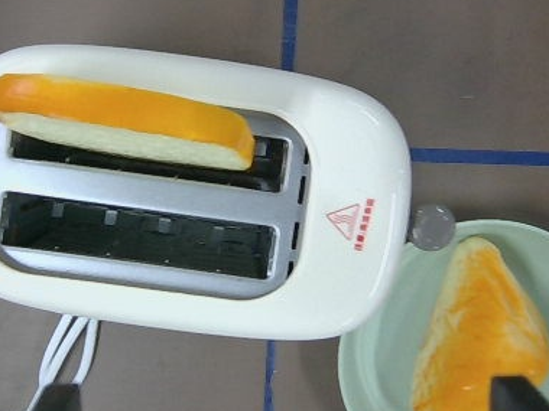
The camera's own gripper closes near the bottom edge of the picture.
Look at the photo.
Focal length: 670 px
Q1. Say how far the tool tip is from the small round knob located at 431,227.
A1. I'd put it at 7.7 in.

